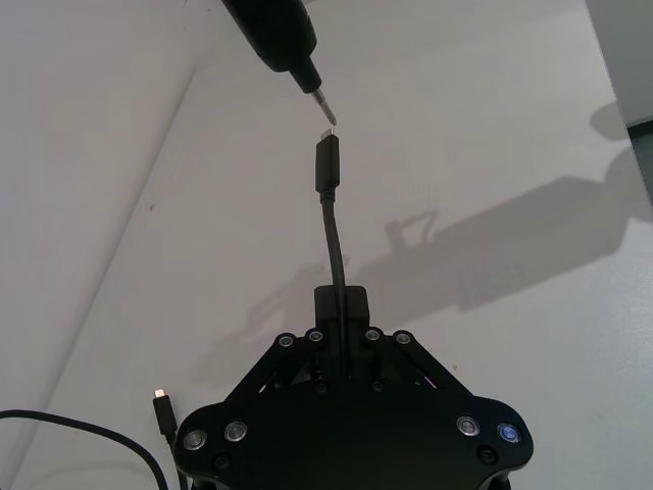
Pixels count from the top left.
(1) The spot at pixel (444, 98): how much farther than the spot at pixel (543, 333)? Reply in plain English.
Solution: With the spot at pixel (543, 333) set to zero depth, the spot at pixel (444, 98) sits at 141 millimeters.
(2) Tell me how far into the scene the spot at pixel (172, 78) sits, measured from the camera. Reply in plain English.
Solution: Relative to the camera, the spot at pixel (172, 78) sits at a depth of 639 millimeters.
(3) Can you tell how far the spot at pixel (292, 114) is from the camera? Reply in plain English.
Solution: The spot at pixel (292, 114) is at a depth of 483 millimeters.
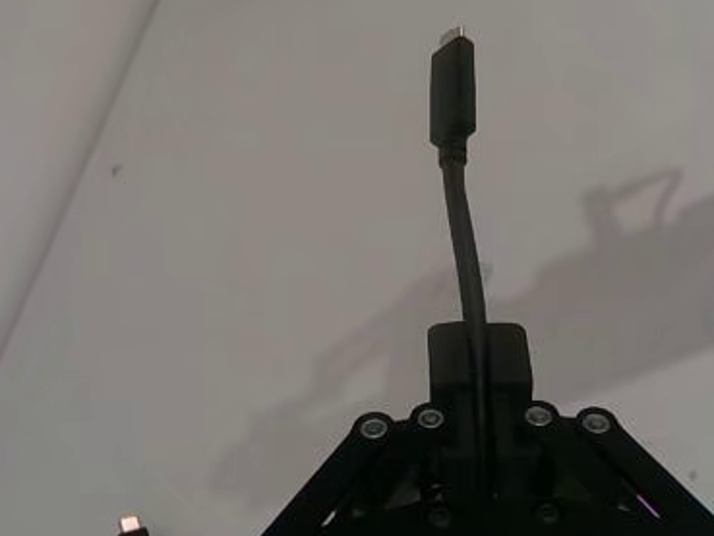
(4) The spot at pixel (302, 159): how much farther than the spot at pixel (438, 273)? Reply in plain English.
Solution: With the spot at pixel (438, 273) set to zero depth, the spot at pixel (302, 159) sits at 90 millimeters.
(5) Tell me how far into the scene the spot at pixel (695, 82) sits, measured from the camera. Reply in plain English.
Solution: Relative to the camera, the spot at pixel (695, 82) sits at a depth of 312 millimeters.
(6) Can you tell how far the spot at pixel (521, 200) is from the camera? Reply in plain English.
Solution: The spot at pixel (521, 200) is at a depth of 332 millimeters.
